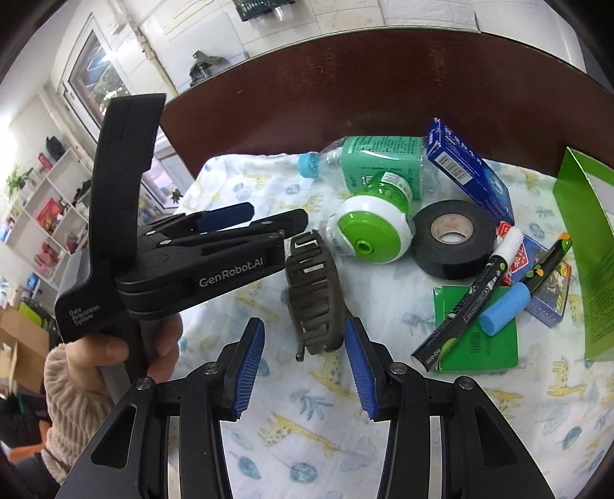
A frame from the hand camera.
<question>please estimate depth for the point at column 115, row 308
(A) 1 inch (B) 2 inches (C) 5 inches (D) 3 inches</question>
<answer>(D) 3 inches</answer>
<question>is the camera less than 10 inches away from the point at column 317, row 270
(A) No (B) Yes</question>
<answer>(B) Yes</answer>
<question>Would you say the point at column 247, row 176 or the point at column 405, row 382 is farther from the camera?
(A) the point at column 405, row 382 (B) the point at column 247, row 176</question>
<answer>(B) the point at column 247, row 176</answer>
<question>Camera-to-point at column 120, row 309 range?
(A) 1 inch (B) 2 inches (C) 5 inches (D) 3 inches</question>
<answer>(D) 3 inches</answer>
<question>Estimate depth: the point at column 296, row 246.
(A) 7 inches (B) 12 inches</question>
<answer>(A) 7 inches</answer>
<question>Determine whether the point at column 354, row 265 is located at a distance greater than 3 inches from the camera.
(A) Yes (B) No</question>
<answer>(A) Yes</answer>
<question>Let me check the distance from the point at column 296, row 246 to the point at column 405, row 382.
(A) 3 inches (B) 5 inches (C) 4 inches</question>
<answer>(B) 5 inches</answer>
